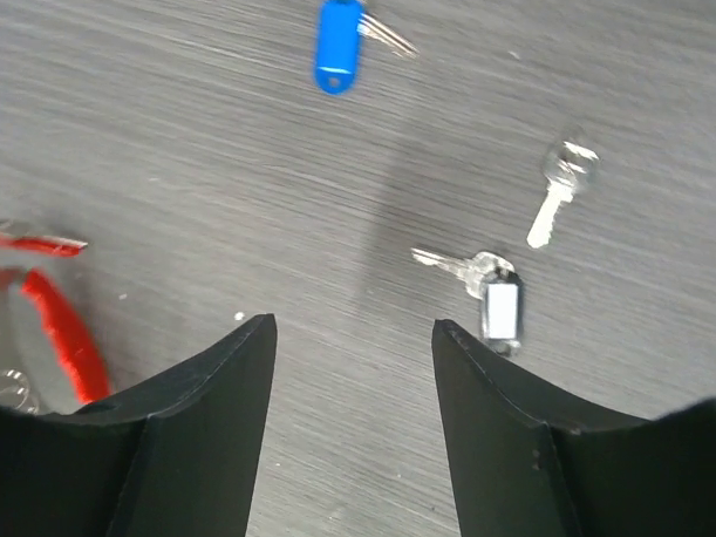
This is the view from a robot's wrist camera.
(1) depth of the black-tagged key at (499, 306)
Give it in centimeters. Tell me briefly.
Solution: The camera is 23.7 centimetres from the black-tagged key at (499, 306).
(2) depth of the plain silver key at (559, 195)
Give it in centimeters. Tell me briefly.
Solution: The camera is 22.7 centimetres from the plain silver key at (559, 195).
(3) depth of the blue-headed key at (336, 39)
Give it in centimeters. Tell me briefly.
Solution: The camera is 23.5 centimetres from the blue-headed key at (336, 39).
(4) depth of the spot at pixel (81, 89)
Give it in centimeters. Tell me briefly.
Solution: The camera is 27.4 centimetres from the spot at pixel (81, 89).
(5) depth of the spot at pixel (226, 430)
Give it in centimeters. Tell me briefly.
Solution: The camera is 9.3 centimetres from the spot at pixel (226, 430).
